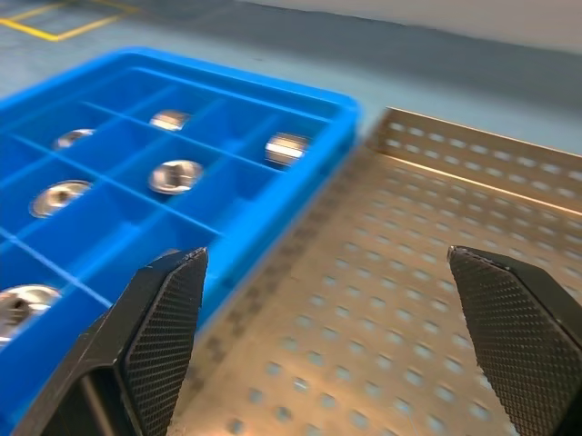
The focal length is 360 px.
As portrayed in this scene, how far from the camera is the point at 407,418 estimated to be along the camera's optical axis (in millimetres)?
171

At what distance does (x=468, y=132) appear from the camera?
0.281 metres

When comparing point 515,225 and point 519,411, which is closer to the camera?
point 519,411

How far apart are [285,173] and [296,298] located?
0.077m

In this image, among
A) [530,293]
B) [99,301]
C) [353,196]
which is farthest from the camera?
[353,196]

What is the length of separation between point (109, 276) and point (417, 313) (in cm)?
17.7

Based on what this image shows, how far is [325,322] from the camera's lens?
0.207 meters

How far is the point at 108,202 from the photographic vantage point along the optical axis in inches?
10.08

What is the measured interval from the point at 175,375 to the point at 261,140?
9.31 inches

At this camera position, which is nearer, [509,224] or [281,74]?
[509,224]

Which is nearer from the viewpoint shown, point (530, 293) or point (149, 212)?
point (530, 293)

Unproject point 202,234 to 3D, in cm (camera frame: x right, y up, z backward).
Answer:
(-4.8, -1.2, -21.6)

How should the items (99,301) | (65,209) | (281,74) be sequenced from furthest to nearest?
1. (281,74)
2. (65,209)
3. (99,301)

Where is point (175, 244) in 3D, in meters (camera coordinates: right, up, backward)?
(-0.069, -0.019, -0.232)

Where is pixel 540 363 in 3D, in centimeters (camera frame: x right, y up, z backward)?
(4.8, -2.8, -6.7)

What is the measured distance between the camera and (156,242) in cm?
22.3

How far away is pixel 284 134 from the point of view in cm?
29.8

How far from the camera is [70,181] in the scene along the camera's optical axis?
0.267 m

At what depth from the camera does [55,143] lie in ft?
1.001

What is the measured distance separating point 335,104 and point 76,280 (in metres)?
0.209

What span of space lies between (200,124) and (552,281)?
27.5 cm

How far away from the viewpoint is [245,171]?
262 mm

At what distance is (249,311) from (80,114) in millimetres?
236
